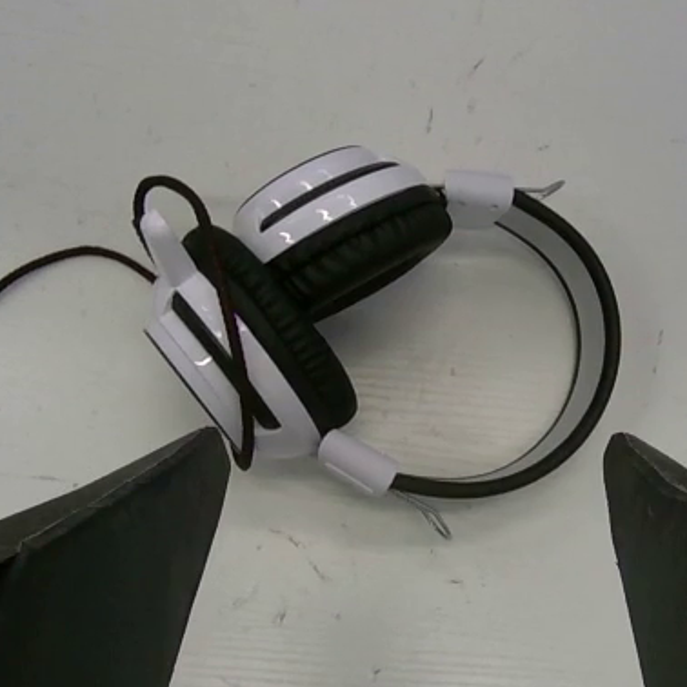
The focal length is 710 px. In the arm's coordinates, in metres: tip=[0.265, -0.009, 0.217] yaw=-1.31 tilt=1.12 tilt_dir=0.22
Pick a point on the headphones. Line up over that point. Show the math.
Headphones: at (344, 222)
Where the gripper would land: (395, 495)
Offset right in the image: about -0.023 m
Offset up in the image: about 0.098 m
Image right, in the arm's axes = (cos(yaw), sin(yaw)) = (cos(-1.31), sin(-1.31)) = (0.258, -0.966)
Image up, in the arm's axes = (-sin(yaw), cos(yaw)) = (0.966, 0.258)
Move = offset right * image right + offset up * image up = -0.023 * (0.258, -0.966) + 0.098 * (0.966, 0.258) = (0.089, 0.048) m
Goal = tip + move = (0.265, -0.009) + (0.089, 0.048) = (0.354, 0.039) m
Distance to move = sqrt(0.089^2 + 0.048^2) = 0.101 m
Lined up before moving (within 0.02 m)? 0.101 >= 0.02, so no
